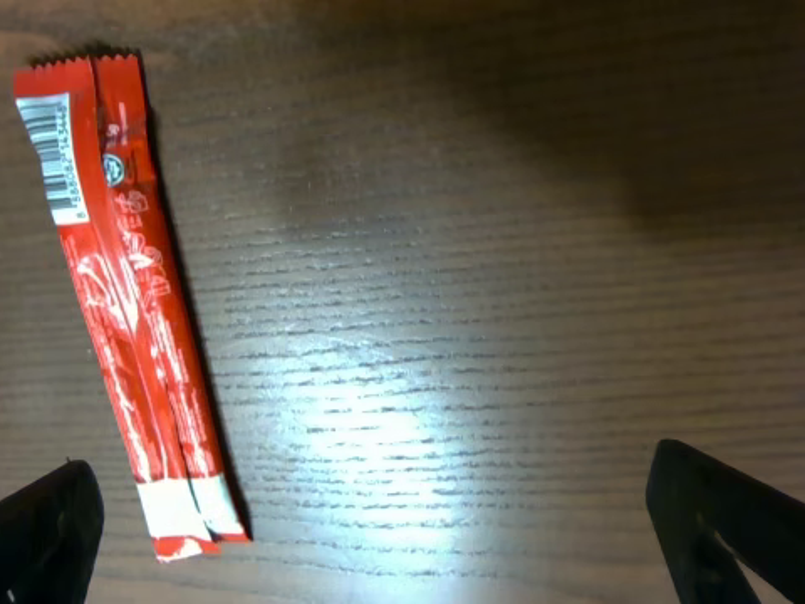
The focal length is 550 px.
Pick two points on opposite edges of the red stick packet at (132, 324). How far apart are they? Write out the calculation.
Physical size: about 15.3 cm
Edge pixels: (72, 61), (185, 556)
Apparent size = sqrt((185 - 72)^2 + (556 - 61)^2) = 508 px
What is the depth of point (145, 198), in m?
0.143
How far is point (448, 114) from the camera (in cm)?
13.5
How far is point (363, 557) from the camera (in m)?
0.182
